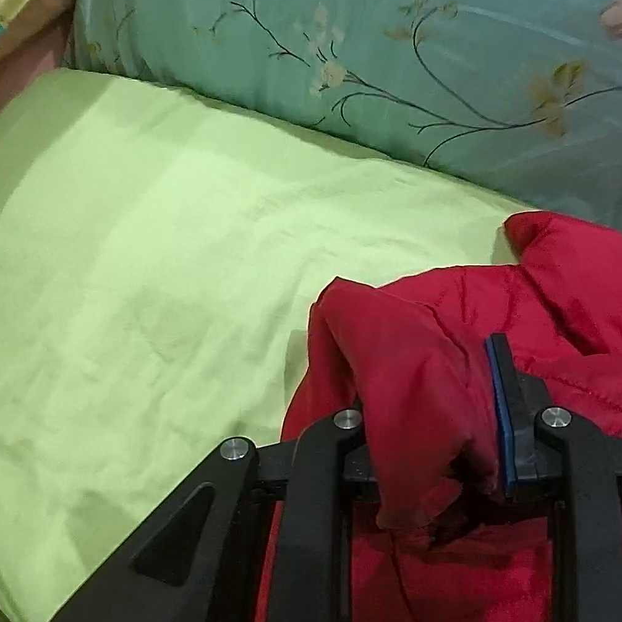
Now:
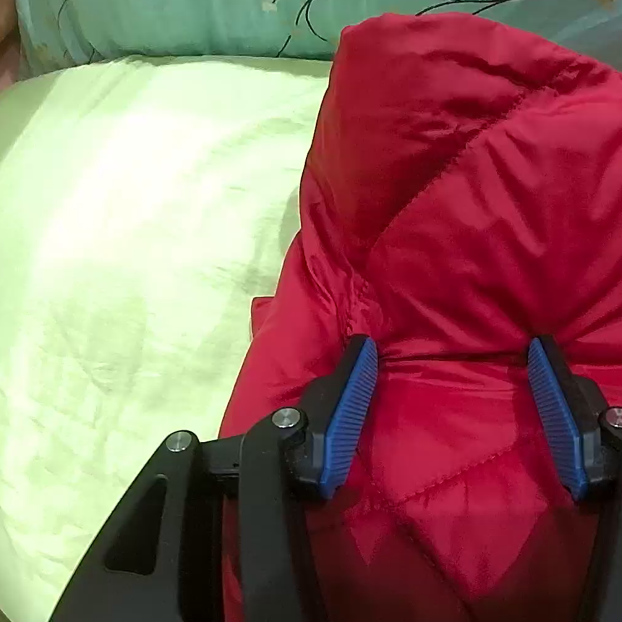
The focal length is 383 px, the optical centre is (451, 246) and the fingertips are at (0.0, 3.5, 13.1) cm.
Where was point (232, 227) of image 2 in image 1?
[283, 261]
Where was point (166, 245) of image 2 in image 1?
[230, 262]
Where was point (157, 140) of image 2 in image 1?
[215, 177]
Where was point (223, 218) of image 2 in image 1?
[275, 252]
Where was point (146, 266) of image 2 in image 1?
[213, 273]
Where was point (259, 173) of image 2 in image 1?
[302, 225]
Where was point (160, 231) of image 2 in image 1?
[224, 250]
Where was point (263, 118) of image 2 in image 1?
[304, 184]
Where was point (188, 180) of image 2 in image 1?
[244, 217]
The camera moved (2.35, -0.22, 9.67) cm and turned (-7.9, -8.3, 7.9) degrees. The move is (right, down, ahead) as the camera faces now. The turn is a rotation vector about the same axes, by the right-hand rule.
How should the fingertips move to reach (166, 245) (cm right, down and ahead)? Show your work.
Same point in image 1: (230, 262)
Lens distortion: too large to triangulate
Estimated depth ≈ 14.7 cm
Right of the camera ≈ -13.7 cm
Down from the camera ≈ -0.1 cm
Offset = (right, down, depth) - fingertips = (-13.7, -0.1, 14.7) - (0.0, 3.5, 13.1) = (-13.7, -3.6, 1.6) cm
Would closing now pinch that exact spot? no
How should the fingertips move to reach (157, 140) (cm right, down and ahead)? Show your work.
Same point in image 1: (215, 177)
Lens distortion: too large to triangulate
Estimated depth ≈ 17.2 cm
Right of the camera ≈ -17.5 cm
Down from the camera ≈ -6.3 cm
Offset = (right, down, depth) - fingertips = (-17.5, -6.3, 17.2) - (0.0, 3.5, 13.1) = (-17.5, -9.8, 4.1) cm
Would closing now pinch that exact spot? no
